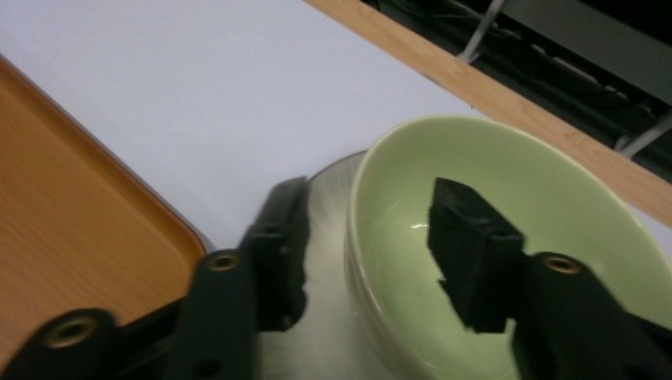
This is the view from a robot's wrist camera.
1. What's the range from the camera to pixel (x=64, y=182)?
7 in
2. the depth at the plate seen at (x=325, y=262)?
7 in
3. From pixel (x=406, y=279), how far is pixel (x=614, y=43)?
76 in
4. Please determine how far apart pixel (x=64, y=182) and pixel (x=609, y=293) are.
8 in
